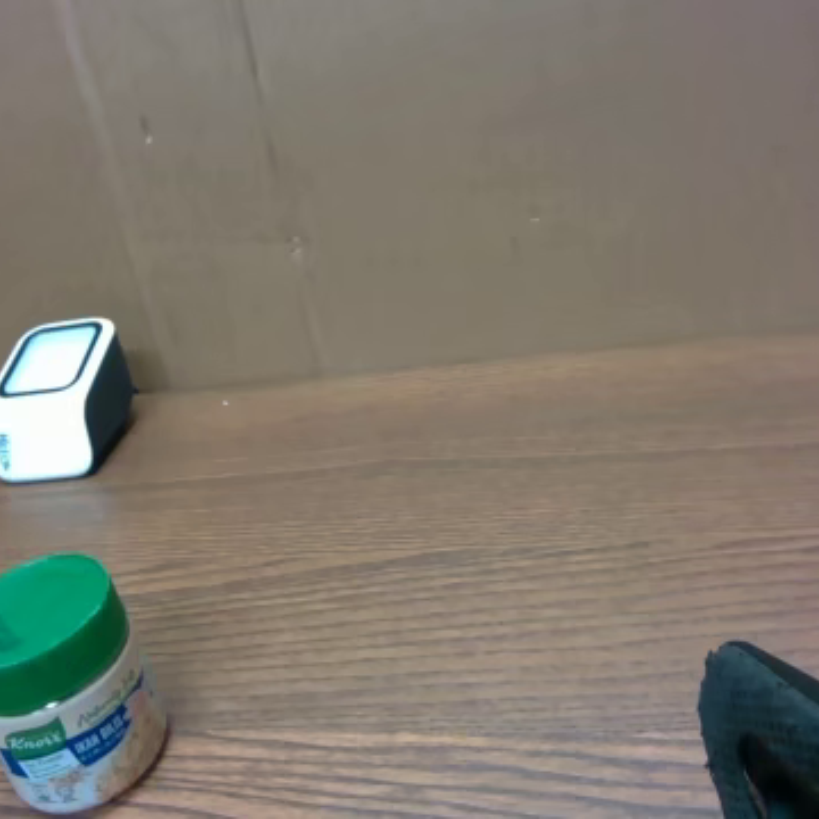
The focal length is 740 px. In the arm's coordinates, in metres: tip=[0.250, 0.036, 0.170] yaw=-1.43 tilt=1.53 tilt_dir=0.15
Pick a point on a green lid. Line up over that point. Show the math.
Green lid: pixel (42, 626)
Spot straight below the gripper: below the picture
Gap right in the picture: about -0.138 m
Gap up in the picture: about 0.142 m
Picture right, in the arm's axes = (cos(yaw), sin(yaw)) = (cos(-1.43), sin(-1.43)) = (0.140, -0.990)
Picture up, in the arm's axes = (-sin(yaw), cos(yaw)) = (0.990, 0.140)
Move = gap right * picture right + gap up * picture up = -0.138 * (0.140, -0.990) + 0.142 * (0.990, 0.140) = (0.121, 0.157) m
New position = tip + move = (0.250, 0.036) + (0.121, 0.157) = (0.371, 0.193) m
Length of the move = sqrt(0.121^2 + 0.157^2) = 0.198 m
Lined up before the move (within 0.02 m)? 0.198 >= 0.02, so no
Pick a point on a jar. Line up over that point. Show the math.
Jar: pixel (67, 706)
Spot straight below the gripper: below the picture
Gap right in the picture: about -0.131 m
Gap up in the picture: about 0.124 m
Picture right, in the arm's axes = (cos(yaw), sin(yaw)) = (cos(-1.43), sin(-1.43)) = (0.140, -0.990)
Picture up, in the arm's axes = (-sin(yaw), cos(yaw)) = (0.990, 0.140)
Move = gap right * picture right + gap up * picture up = -0.131 * (0.140, -0.990) + 0.124 * (0.990, 0.140) = (0.104, 0.147) m
New position = tip + move = (0.250, 0.036) + (0.104, 0.147) = (0.354, 0.183) m
Length of the move = sqrt(0.104^2 + 0.147^2) = 0.180 m
Lined up before the move (within 0.02 m)? 0.180 >= 0.02, so no
